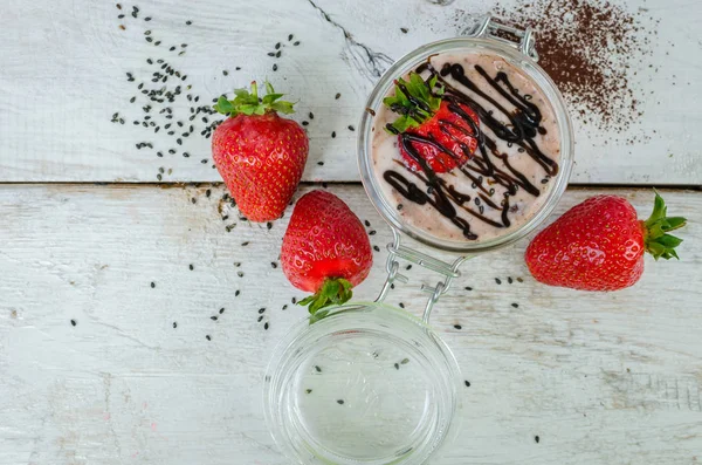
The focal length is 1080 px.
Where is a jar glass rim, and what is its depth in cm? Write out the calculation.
Pixel: (411, 65)
Edges: (362, 179), (563, 102)
Size in pixels = √((563 − 362)² + (179 − 102)²) = 215 px
Real size ≈ 8.7 cm
Depth = focal length × real size / size in pixels = 1080 × 8.7 / 215 = 43.7 cm
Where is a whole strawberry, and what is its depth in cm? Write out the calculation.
Pixel: (601, 245)
Edges: (527, 264), (685, 223)
Size in pixels = √((685 − 527)² + (264 − 223)²) = 163 px
Real size ≈ 6.6 cm
Depth = focal length × real size / size in pixels = 1080 × 6.6 / 163 = 43.7 cm
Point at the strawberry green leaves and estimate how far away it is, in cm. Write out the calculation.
Pixel: (253, 102)
Edges: (214, 104), (294, 103)
Size in pixels = √((294 − 214)² + (104 − 103)²) = 80 px
Real size ≈ 3.2 cm
Depth = focal length × real size / size in pixels = 1080 × 3.2 / 80 = 43.2 cm
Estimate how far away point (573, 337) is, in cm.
47.3
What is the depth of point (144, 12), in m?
0.471
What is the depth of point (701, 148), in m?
0.467
